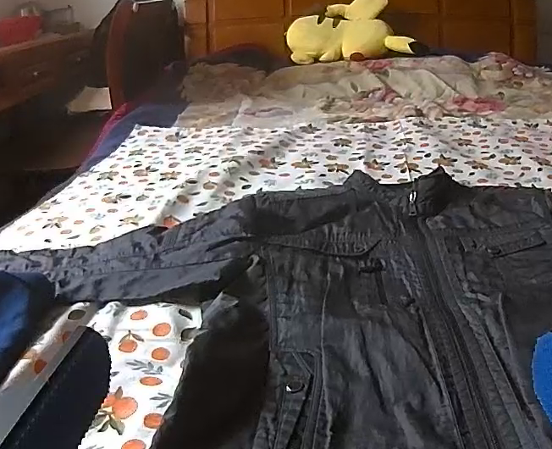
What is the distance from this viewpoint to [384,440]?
0.361 metres

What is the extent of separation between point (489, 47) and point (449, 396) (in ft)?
6.287

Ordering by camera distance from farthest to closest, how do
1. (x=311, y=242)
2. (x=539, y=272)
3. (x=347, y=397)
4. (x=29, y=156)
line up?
(x=29, y=156) → (x=311, y=242) → (x=539, y=272) → (x=347, y=397)

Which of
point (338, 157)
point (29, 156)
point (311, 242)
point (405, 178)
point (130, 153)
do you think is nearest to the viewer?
point (311, 242)

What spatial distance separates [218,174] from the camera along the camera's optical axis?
925 millimetres

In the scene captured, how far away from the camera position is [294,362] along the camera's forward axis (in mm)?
468

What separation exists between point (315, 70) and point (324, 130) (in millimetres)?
624

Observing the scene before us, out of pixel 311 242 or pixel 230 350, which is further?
pixel 311 242

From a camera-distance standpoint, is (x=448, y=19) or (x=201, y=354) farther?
(x=448, y=19)

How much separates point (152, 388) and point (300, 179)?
0.557 m

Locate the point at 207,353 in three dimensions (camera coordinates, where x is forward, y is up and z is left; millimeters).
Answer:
(430, -109, 59)

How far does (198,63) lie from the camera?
6.040ft

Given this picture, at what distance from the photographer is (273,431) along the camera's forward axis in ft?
1.239

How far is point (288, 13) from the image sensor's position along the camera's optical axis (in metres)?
1.979

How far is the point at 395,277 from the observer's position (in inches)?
23.87

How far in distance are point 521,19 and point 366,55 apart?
75.5cm

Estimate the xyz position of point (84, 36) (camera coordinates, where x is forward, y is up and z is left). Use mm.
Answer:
(2030, 788, 839)

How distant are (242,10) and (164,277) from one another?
1671mm

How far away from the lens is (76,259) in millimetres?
681

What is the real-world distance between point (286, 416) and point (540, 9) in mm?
2249

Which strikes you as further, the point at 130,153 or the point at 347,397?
the point at 130,153

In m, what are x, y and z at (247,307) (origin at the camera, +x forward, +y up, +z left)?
(0.552, -0.089, 0.031)

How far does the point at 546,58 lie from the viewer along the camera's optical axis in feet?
6.686
